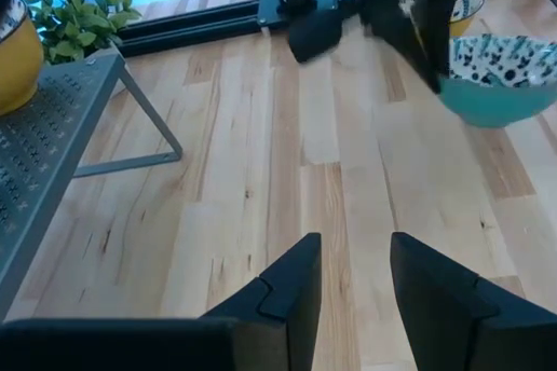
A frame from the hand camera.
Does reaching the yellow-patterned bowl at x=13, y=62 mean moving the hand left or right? Left
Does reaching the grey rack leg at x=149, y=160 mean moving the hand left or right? Left
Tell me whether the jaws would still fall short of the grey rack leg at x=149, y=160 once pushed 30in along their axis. No
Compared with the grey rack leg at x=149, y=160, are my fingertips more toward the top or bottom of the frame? Bottom
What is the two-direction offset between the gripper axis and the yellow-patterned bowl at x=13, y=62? Left by 242mm and up by 57mm
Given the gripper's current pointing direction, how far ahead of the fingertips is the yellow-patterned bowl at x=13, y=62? Approx. 175mm
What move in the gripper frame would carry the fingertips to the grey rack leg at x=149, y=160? Left by 227mm, down by 56mm and forward by 315mm
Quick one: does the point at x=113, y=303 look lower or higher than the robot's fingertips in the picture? Lower
